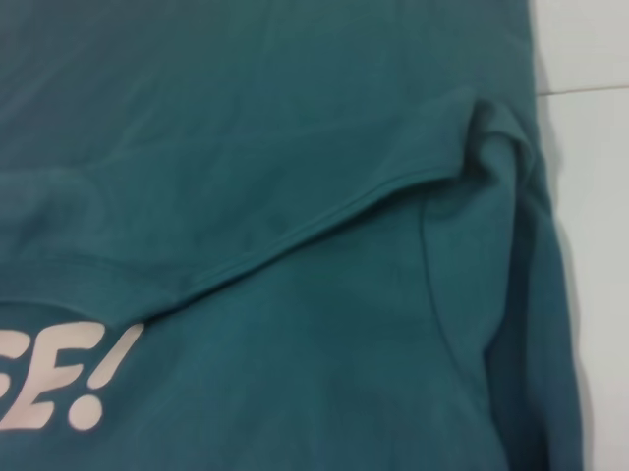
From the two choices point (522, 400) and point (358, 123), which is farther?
point (358, 123)

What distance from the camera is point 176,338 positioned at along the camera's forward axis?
10.39 inches

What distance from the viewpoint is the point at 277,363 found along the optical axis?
24.2cm

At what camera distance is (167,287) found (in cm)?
28.2

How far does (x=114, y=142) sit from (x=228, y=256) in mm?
127

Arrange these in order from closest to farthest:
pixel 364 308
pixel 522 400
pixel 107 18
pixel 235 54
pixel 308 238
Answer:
pixel 522 400, pixel 364 308, pixel 308 238, pixel 235 54, pixel 107 18

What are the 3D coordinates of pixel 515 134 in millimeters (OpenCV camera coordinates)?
(82, -44, 253)

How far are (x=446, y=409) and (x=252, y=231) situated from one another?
0.126 metres

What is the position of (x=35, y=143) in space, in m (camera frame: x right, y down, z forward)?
(-0.179, -0.060, 0.378)

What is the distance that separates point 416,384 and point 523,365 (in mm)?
39

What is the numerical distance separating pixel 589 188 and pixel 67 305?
24.5 cm

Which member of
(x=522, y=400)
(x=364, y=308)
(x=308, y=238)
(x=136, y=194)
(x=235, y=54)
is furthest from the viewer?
(x=235, y=54)

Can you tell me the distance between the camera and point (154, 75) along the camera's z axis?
386 millimetres

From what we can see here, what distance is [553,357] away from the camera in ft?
0.701

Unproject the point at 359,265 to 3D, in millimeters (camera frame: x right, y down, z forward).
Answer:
(17, 12, 257)

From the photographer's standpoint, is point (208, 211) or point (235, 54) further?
point (235, 54)

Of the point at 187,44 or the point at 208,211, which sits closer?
the point at 208,211

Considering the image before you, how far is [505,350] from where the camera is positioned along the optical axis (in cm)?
21.9

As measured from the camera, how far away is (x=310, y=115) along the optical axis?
1.061ft

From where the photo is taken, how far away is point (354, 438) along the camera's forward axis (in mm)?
215

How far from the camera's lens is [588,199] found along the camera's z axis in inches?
9.72

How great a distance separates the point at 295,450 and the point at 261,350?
0.148ft

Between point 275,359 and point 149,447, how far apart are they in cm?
6.0
